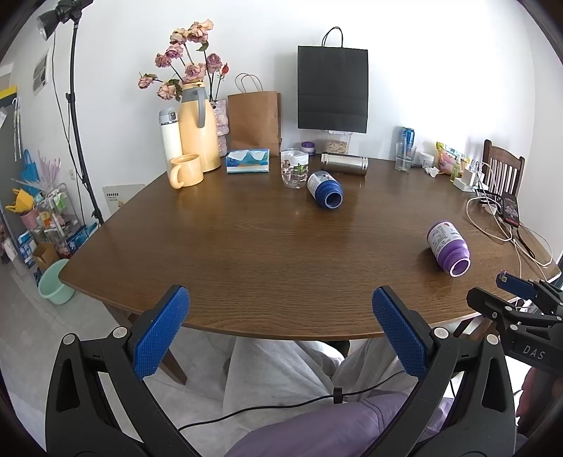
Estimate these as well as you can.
<question>Looking at this photo, what's the depth of the surface at (346, 88)? In centimeters, please.</question>
<answer>60.6 cm</answer>
<question>how far away is the surface at (403, 151) from the camera in this shot
In centimeters, please.</question>
<answer>70.3 cm</answer>
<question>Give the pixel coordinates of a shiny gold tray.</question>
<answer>can't see any shiny gold tray</answer>
